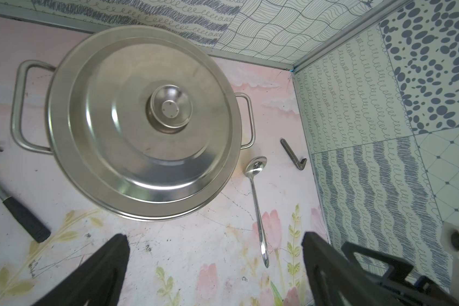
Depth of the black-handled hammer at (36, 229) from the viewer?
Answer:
29.1 centimetres
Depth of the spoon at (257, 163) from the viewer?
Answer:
49.5 centimetres
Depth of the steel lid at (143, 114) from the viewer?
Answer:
23.7 centimetres
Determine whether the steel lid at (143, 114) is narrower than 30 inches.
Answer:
Yes
